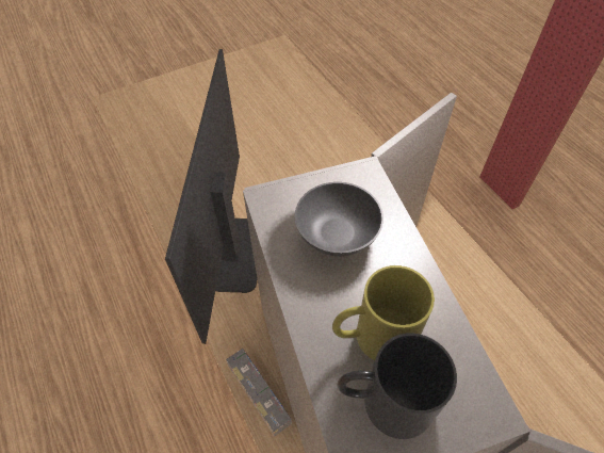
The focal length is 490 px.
> What is the true 3D distance from the mug near x=408, y=383 to the surface at x=233, y=222?
65.7 cm.
> How much distance separates the camera from the mug near x=408, y=383?
61.2 cm.
> Depth-wise, the bowl near x=339, y=219 or the surface at x=221, y=275: which comes first?
The bowl near x=339, y=219.
> What depth would a depth sensor at the camera report for the monitor near x=211, y=214?
104.3 cm.
> Report the point-to-point distance between the bowl near x=339, y=219 and the monitor near x=211, y=214.
37.5 cm.
> What's the camera's distance to the surface at x=90, y=340?
184.5 cm.
> Looking at this photo, what's the depth of the surface at x=235, y=274?
121.3 cm.
> Taking 100 cm as the threshold, is the surface at x=177, y=309 beyond it from the camera? Reply YES or NO.
YES.
